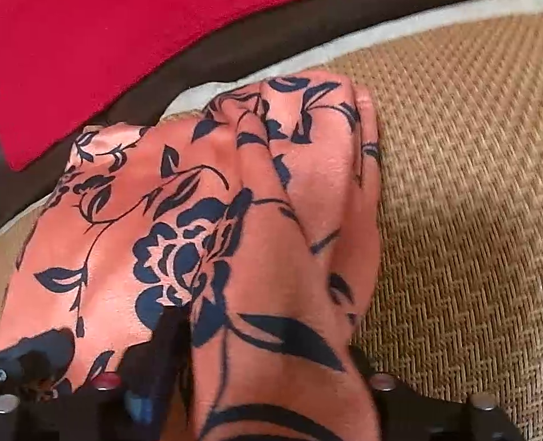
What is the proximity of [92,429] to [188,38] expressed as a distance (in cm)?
43.6

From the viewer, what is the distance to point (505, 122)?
175 millimetres

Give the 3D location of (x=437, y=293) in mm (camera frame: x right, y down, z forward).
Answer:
(78, 34, 149)

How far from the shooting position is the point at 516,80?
18.7 centimetres

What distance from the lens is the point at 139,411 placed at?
2.85 inches

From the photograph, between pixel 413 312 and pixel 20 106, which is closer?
pixel 413 312

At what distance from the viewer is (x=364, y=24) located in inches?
14.02

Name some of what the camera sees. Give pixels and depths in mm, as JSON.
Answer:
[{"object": "mat", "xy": [519, 162], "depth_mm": 158}]

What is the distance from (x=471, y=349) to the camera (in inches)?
5.05

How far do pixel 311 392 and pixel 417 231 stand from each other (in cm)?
11.9

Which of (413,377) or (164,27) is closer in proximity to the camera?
(413,377)

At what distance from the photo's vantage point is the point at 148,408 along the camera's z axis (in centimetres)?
7.3

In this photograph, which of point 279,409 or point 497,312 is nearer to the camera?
point 279,409

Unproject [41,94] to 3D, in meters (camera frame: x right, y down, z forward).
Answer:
(-0.371, -0.208, 0.454)

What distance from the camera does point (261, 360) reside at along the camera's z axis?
0.082m

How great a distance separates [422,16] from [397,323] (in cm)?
33.1

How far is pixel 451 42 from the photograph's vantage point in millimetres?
242

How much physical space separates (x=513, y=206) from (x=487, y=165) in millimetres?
31
